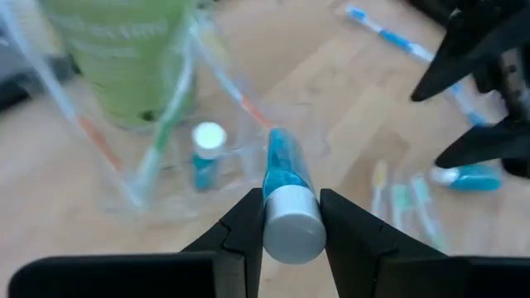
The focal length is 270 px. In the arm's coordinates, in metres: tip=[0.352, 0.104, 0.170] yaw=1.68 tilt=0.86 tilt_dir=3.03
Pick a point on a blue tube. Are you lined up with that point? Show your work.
Blue tube: at (286, 186)
Going straight down, the gripper lands at: (291, 198)
Offset right in the picture ≈ -0.006 m
Offset up in the picture ≈ 0.001 m
Picture right, in the arm's axes = (cos(yaw), sin(yaw)) = (cos(1.68), sin(1.68)) = (-0.109, 0.994)
Picture up, in the arm's axes = (-sin(yaw), cos(yaw)) = (-0.994, -0.109)
Move = offset right × picture right + offset up × picture up = -0.006 × (-0.109, 0.994) + 0.001 × (-0.994, -0.109) = (0.000, -0.006) m
Goal = tip + move = (0.352, 0.104) + (0.000, -0.006) = (0.352, 0.098) m
Length of the move = √(0.000² + (-0.006)²) = 0.006 m
Lined up (within 0.02 m)? 0.006 < 0.02, so yes
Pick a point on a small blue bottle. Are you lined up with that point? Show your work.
Small blue bottle: at (207, 152)
Going straight down, the gripper lands at: (291, 198)
Offset right in the picture ≈ -0.036 m
Offset up in the picture ≈ 0.055 m
Picture right, in the arm's axes = (cos(yaw), sin(yaw)) = (cos(1.68), sin(1.68)) = (-0.109, 0.994)
Picture up, in the arm's axes = (-sin(yaw), cos(yaw)) = (-0.994, -0.109)
Move = offset right × picture right + offset up × picture up = -0.036 × (-0.109, 0.994) + 0.055 × (-0.994, -0.109) = (-0.051, -0.042) m
Goal = tip + move = (0.352, 0.104) + (-0.051, -0.042) = (0.301, 0.062) m
Length of the move = √((-0.051)² + (-0.042)²) = 0.066 m
Lined up (within 0.02 m)? 0.066 ≥ 0.02, so no
